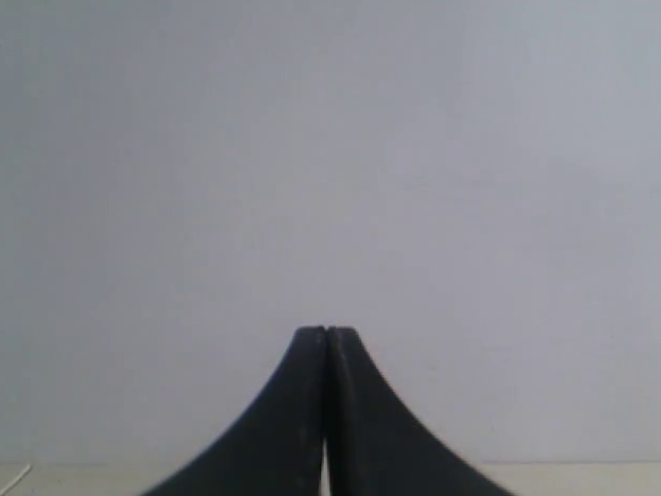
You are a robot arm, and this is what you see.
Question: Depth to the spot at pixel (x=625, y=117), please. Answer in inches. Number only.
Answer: 26

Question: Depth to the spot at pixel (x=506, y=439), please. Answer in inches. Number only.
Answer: 28

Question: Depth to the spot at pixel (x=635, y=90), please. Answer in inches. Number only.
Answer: 26

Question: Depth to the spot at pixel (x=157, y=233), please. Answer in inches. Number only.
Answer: 26

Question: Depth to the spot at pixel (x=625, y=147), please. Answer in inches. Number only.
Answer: 26

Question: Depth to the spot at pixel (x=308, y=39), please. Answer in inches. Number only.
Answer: 25

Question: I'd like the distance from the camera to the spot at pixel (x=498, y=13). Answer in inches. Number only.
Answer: 25

